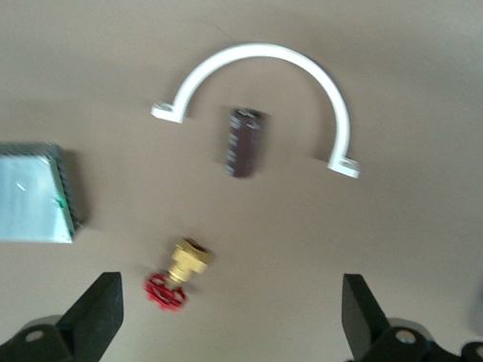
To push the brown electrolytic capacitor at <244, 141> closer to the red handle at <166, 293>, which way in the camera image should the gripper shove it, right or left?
left
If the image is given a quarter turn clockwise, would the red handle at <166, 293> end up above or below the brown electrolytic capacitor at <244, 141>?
above
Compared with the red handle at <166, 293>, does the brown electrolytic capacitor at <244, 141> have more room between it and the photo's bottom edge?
yes
